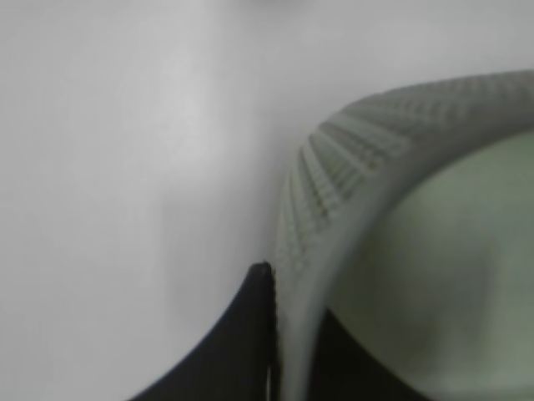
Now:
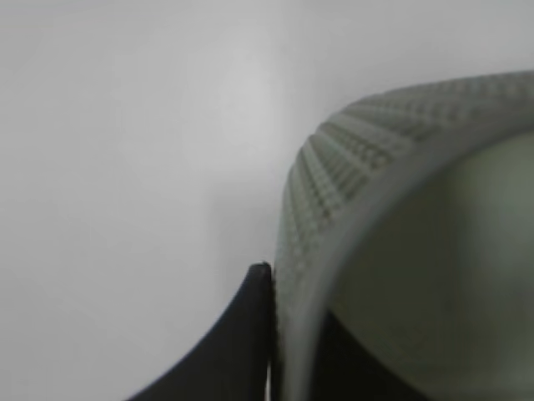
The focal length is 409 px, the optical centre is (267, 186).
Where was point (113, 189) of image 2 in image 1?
[31, 224]
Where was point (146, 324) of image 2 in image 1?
[65, 363]
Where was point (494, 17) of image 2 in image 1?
[405, 75]
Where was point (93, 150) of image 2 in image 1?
[8, 183]
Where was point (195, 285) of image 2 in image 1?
[120, 321]
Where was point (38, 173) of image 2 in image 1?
out of view
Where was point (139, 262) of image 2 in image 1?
[58, 300]
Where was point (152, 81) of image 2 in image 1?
[77, 114]
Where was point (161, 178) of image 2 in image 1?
[85, 213]
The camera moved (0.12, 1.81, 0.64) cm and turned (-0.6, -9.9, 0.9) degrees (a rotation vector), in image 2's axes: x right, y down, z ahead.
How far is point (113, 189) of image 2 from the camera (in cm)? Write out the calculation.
Match in image 1: (31, 224)
Lens distortion: small
Corrected for the turn = (31, 224) rotated by (0.6, 9.9, -0.9) degrees = (118, 220)
Parallax in y = 220 − 189 = 31 px
Pixels from centre = 220 − 186 = 34 px
Depth = (focal length × move down − pixels from centre × move ahead) / parallax = (409 × 1.81 − 34 × 0.64) / 31 = (740.29 − 21.76) / 31 = 718.53 / 31 = 23.2 cm
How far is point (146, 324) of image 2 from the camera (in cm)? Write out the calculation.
Match in image 1: (65, 363)
Lens distortion: small
Corrected for the turn = (65, 363) rotated by (0.6, 9.9, -0.9) degrees = (150, 349)
Parallax in y = 349 − 324 = 25 px
Pixels from centre = 349 − 186 = 163 px
Depth = (focal length × move down − pixels from centre × move ahead) / parallax = (409 × 1.81 − 163 × 0.64) / 25 = (740.29 − 104.32) / 25 = 635.97 / 25 = 25.4 cm
